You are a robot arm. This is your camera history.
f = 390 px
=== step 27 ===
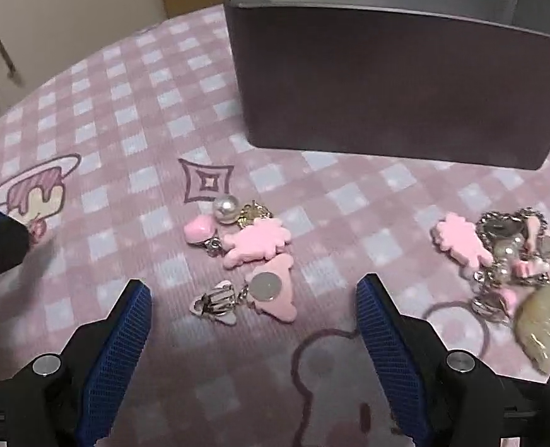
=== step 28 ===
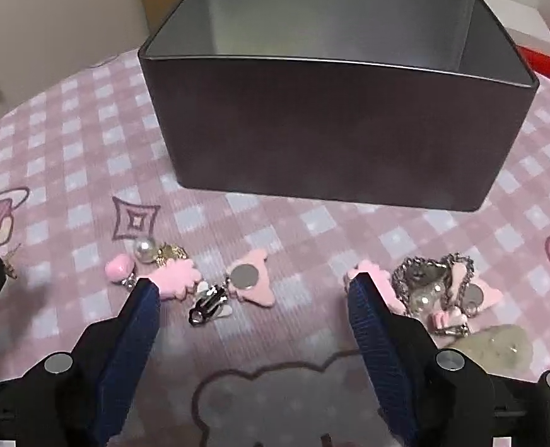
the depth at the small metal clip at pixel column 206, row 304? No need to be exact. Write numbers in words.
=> one hundred forty-one millimetres
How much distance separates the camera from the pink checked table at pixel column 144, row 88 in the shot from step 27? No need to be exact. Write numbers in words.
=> two hundred one millimetres
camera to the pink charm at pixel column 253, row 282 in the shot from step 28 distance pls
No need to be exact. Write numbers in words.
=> one hundred forty-seven millimetres
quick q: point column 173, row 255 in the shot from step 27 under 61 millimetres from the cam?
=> no
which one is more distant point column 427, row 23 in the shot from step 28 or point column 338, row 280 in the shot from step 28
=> point column 427, row 23 in the shot from step 28
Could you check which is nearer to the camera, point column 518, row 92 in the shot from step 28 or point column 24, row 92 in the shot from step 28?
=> point column 518, row 92 in the shot from step 28
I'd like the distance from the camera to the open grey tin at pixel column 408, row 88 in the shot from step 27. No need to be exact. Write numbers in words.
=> one hundred thirty millimetres
